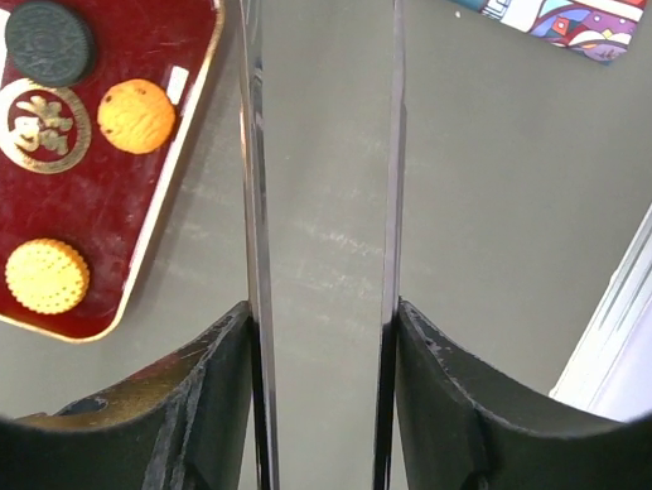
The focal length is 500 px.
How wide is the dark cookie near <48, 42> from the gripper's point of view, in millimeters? Close to 46 millimeters.
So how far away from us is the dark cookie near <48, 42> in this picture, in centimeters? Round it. Around 27 centimeters.
